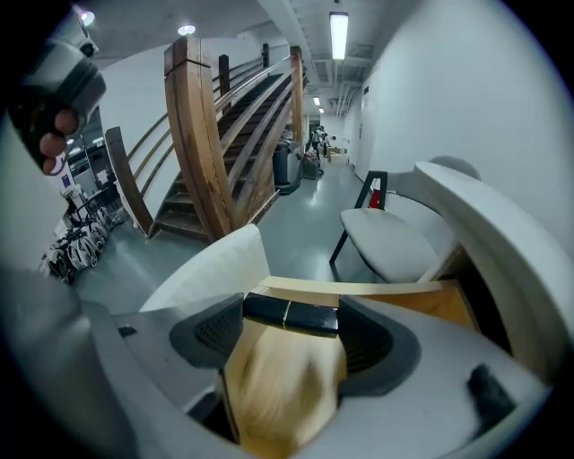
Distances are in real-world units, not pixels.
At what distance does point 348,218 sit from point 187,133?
776mm

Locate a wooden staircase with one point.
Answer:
(223,132)

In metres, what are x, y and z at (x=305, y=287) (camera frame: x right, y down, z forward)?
(0.016, 0.068, 0.148)

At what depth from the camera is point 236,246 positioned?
11.4 cm

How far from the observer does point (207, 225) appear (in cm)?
67.4

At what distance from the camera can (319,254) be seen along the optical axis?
101.3cm

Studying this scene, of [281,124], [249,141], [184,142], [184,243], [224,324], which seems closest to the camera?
[224,324]

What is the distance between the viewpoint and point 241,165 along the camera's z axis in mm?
834

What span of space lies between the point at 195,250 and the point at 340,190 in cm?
207.1

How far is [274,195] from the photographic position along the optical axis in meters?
1.688

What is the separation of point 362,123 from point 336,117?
1874 millimetres

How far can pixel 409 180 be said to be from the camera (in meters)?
0.531

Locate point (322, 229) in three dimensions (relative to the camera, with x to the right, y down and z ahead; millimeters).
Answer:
(290, 13, 1255)

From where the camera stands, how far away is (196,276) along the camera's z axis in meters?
0.087

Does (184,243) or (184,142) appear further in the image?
(184,243)

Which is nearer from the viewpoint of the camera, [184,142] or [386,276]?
[386,276]

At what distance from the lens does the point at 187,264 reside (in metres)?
0.088

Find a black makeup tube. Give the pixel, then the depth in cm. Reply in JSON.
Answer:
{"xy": [291, 314], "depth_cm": 9.0}

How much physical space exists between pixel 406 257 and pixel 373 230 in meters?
0.167
